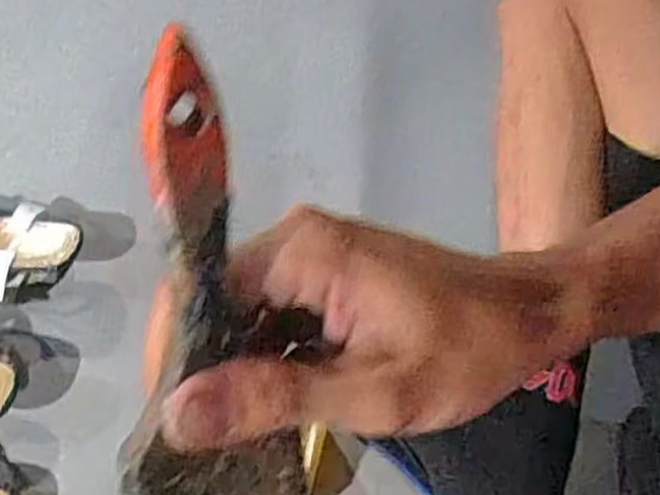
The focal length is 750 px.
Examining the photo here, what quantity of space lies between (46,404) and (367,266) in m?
0.541

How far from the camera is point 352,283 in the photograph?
0.788ft

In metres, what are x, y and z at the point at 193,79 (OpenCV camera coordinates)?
(-0.039, -0.047, 0.204)

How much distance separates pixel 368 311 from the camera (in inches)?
9.55

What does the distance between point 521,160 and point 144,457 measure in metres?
0.466

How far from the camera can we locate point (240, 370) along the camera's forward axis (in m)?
0.222

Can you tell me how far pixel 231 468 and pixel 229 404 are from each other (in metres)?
0.032

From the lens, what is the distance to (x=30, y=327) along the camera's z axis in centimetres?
72.1

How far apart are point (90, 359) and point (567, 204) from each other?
455mm

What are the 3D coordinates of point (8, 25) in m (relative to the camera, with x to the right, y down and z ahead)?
(-0.436, -0.300, 0.963)

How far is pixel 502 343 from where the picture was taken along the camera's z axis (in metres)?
0.256

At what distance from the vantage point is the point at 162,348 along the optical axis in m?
0.228

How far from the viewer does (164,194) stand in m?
0.206

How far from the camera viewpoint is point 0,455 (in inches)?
25.77

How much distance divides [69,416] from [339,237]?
525 mm

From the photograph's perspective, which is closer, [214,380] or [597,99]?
[214,380]

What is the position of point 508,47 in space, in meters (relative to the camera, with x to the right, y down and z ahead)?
(0.134, -0.154, 0.578)

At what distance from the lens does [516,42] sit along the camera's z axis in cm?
57.7

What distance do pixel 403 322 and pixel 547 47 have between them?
1.337 ft
